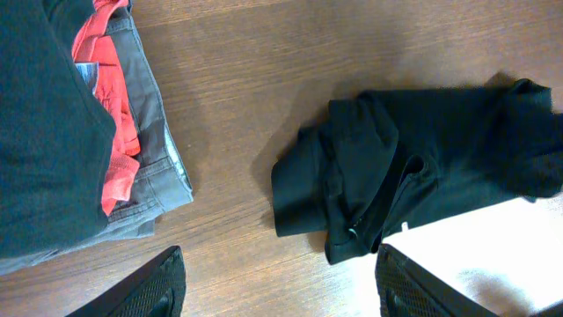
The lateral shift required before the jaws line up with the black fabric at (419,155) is 182 mm to the right.
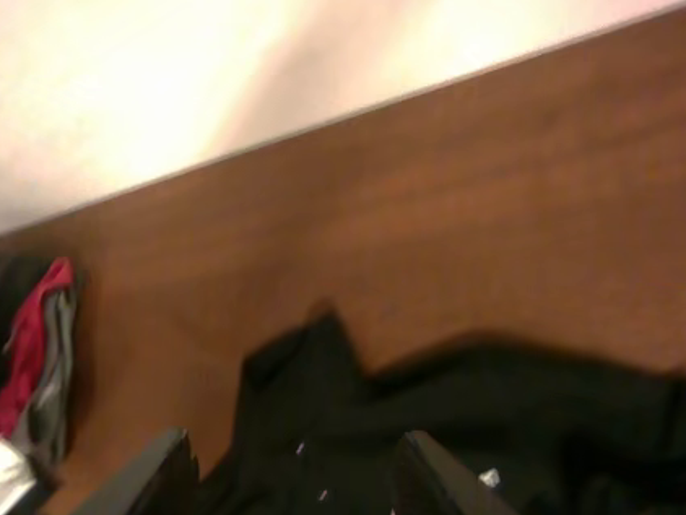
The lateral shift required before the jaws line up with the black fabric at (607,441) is 212 mm to the right.
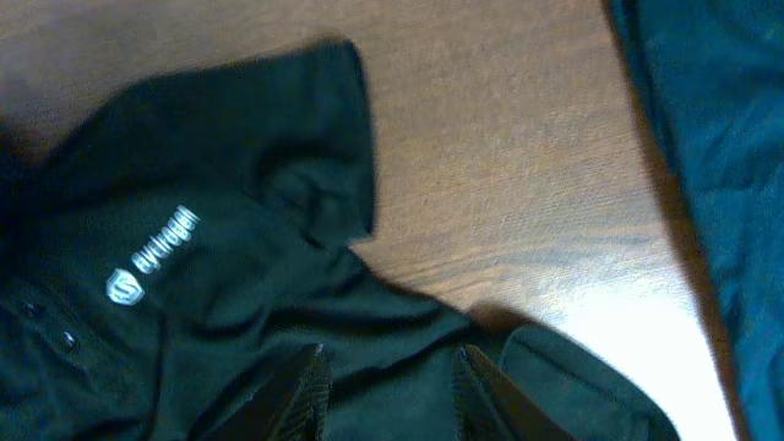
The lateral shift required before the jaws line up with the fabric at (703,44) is 193 mm to the right.
